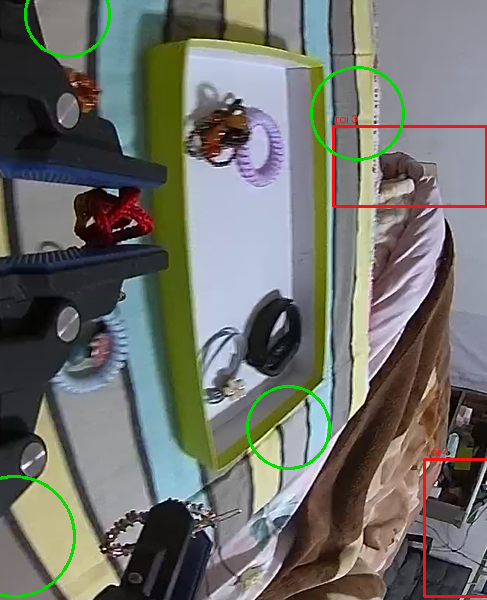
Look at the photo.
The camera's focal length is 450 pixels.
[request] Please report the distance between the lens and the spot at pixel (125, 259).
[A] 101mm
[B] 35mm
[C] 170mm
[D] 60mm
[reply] A
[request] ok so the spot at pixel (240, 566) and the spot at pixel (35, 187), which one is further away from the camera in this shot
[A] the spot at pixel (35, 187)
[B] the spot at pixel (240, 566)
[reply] B
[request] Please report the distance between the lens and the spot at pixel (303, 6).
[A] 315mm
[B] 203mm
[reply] A
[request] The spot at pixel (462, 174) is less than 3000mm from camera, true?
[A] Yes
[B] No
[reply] A
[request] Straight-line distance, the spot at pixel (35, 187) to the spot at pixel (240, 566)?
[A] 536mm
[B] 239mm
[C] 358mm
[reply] A
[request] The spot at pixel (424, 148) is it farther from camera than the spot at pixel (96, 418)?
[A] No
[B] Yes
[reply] B
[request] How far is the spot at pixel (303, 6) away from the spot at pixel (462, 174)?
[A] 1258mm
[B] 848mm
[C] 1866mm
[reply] A
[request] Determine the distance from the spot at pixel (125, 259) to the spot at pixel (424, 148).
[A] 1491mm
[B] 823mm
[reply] A
